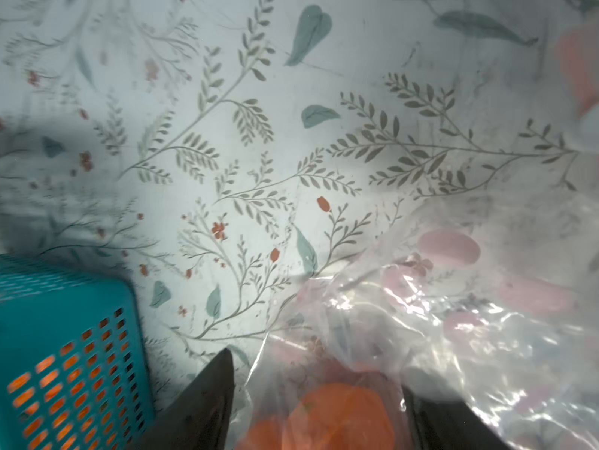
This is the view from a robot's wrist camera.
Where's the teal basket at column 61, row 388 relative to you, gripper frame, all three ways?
The fingertips need to go 18.2 cm to the left, 8.8 cm down and 4.4 cm forward.
